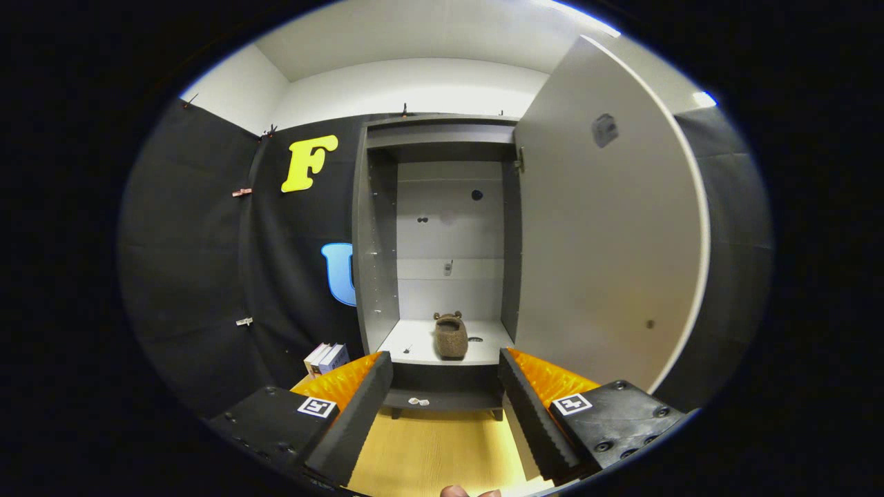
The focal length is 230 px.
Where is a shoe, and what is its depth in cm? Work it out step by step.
Pixel: (451, 335)
Endpoints: (433, 337), (467, 335)
Apparent size = √((467 - 433)² + (337 - 335)²) = 34 px
Real size ≈ 8.0 cm
Depth = focal length · real size / apparent size = 230 · 8.0 / 34 = 54.1 cm
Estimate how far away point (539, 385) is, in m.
0.090
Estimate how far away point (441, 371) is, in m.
0.680
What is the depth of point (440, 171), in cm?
70.8
